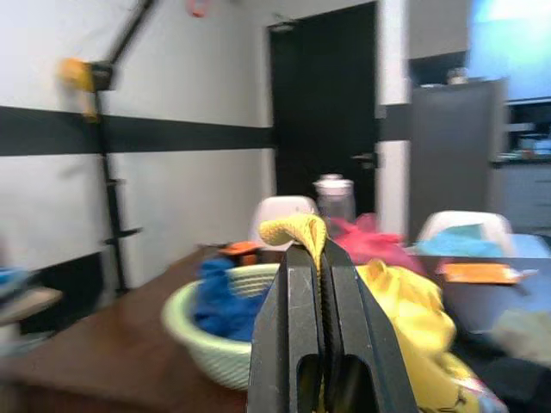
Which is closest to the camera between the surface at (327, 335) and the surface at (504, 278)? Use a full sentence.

Out of the surface at (327, 335) and the surface at (504, 278), closest to the camera is the surface at (327, 335).

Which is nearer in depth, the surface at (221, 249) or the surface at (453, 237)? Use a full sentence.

Out of the surface at (221, 249) and the surface at (453, 237), closest to the camera is the surface at (221, 249).

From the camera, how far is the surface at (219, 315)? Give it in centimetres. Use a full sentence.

The distance between the lens and the surface at (219, 315) is 50.4 centimeters.

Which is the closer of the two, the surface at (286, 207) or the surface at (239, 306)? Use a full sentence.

The surface at (286, 207) and the surface at (239, 306) differ in depth, and the closer of them is the surface at (239, 306).

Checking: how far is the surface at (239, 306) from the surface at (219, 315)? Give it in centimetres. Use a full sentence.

The Euclidean distance from the surface at (239, 306) to the surface at (219, 315) measures 5.4 centimeters.

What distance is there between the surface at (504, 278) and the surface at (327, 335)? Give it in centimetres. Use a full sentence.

Measured in 3D, the distance from the surface at (504, 278) to the surface at (327, 335) is 79.5 centimeters.

